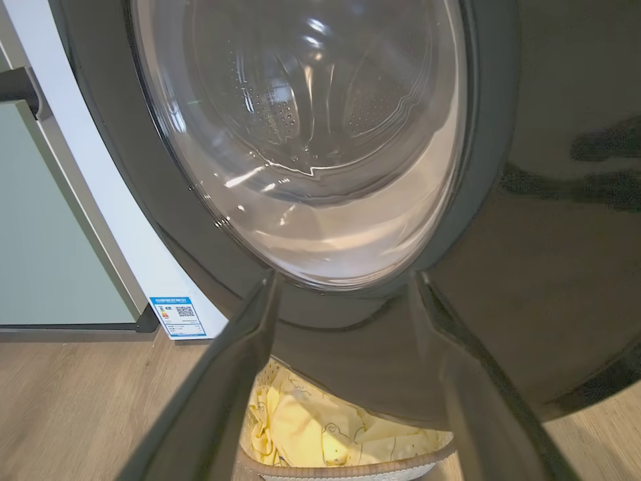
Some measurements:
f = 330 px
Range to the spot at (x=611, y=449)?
The spot at (x=611, y=449) appears at a camera distance of 0.450 meters.
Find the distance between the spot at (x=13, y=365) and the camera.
As far as I can tell, the spot at (x=13, y=365) is 0.667 meters from the camera.
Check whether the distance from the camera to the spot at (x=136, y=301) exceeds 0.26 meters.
Yes.
